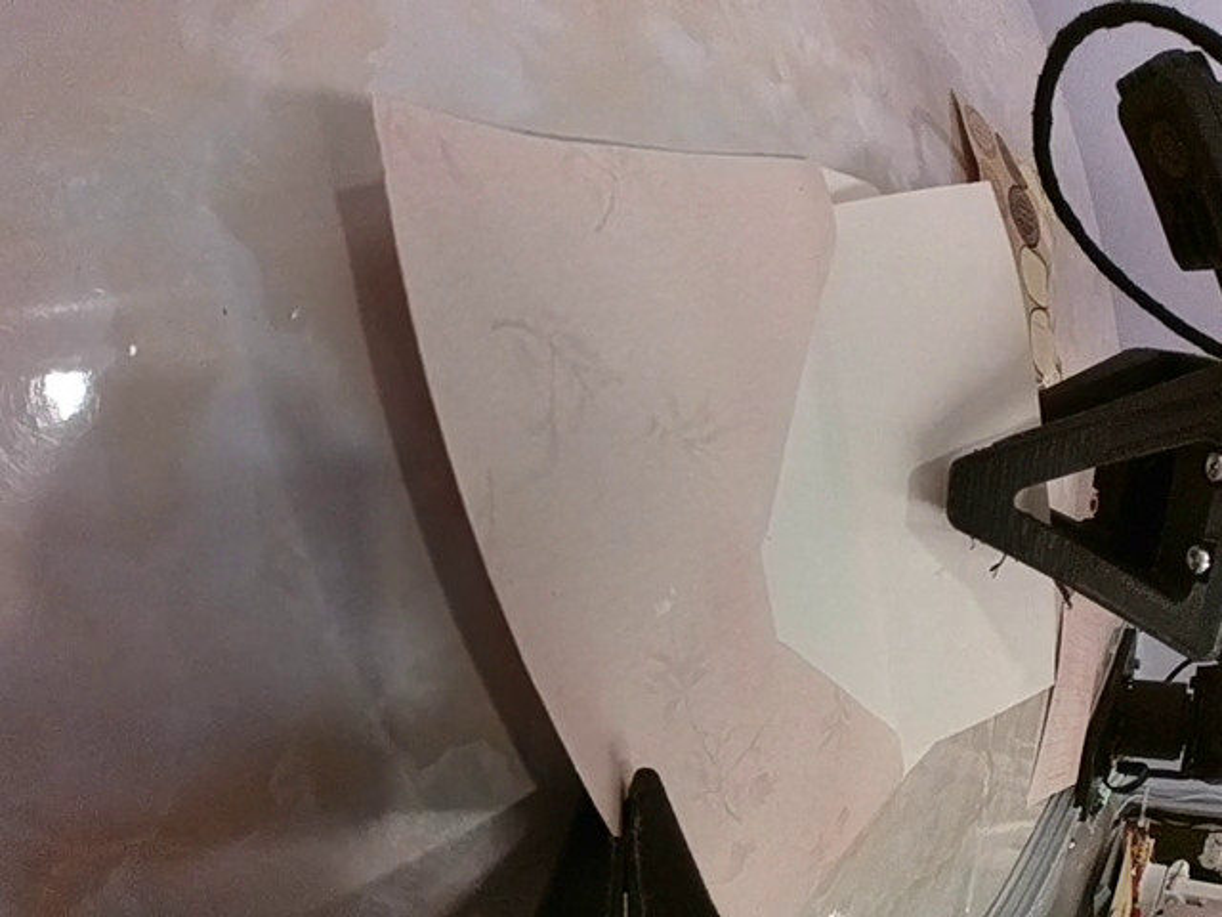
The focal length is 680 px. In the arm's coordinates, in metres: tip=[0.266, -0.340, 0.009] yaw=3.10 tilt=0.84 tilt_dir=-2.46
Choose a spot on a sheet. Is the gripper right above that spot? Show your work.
Sheet: pixel (936, 631)
Where the gripper would land: (607, 787)
Gap right in the picture: about 0.096 m
Gap up in the picture: about 0.010 m
Picture right, in the arm's axes = (cos(yaw), sin(yaw)) = (cos(3.10), sin(3.10)) = (-0.999, 0.042)
Picture up, in the arm's axes = (-sin(yaw), cos(yaw)) = (-0.042, -0.999)
Move = gap right * picture right + gap up * picture up = 0.096 * (-0.999, 0.042) + 0.010 * (-0.042, -0.999) = (-0.096, -0.006) m
New position = tip + move = (0.266, -0.340) + (-0.096, -0.006) = (0.170, -0.346) m
Length of the move = sqrt((-0.096)^2 + (-0.006)^2) = 0.096 m
Lined up (within 0.02 m)? 0.096 >= 0.02, so no
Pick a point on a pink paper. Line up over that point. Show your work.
Pink paper: pixel (613, 300)
Where the gripper would land: (607, 787)
Gap right in the picture: about 0.001 m
Gap up in the picture: about 0.074 m
Picture right, in the arm's axes = (cos(yaw), sin(yaw)) = (cos(3.10), sin(3.10)) = (-0.999, 0.042)
Picture up, in the arm's axes = (-sin(yaw), cos(yaw)) = (-0.042, -0.999)
Move = gap right * picture right + gap up * picture up = 0.001 * (-0.999, 0.042) + 0.074 * (-0.042, -0.999) = (-0.004, -0.074) m
New position = tip + move = (0.266, -0.340) + (-0.004, -0.074) = (0.262, -0.414) m
Length of the move = sqrt((-0.004)^2 + (-0.074)^2) = 0.074 m
Lined up already (within 0.02 m)? 0.074 >= 0.02, so no
